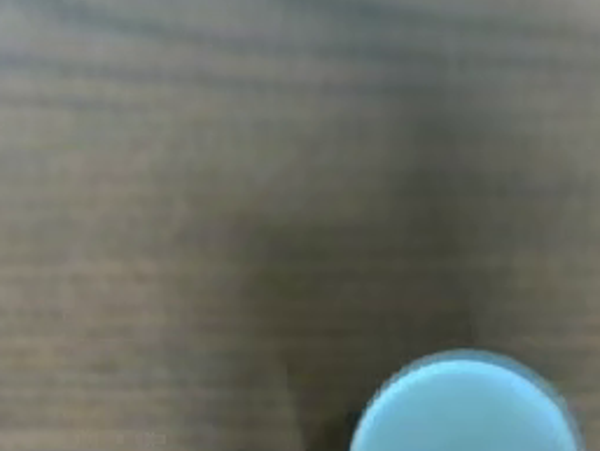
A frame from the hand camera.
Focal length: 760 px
The spot at (229, 400) appears at a camera distance of twenty-one centimetres.
Along the camera's viewing axis, the spot at (540, 162) is twenty-three centimetres out.
The range from the camera to the spot at (227, 162) is twenty-four centimetres.
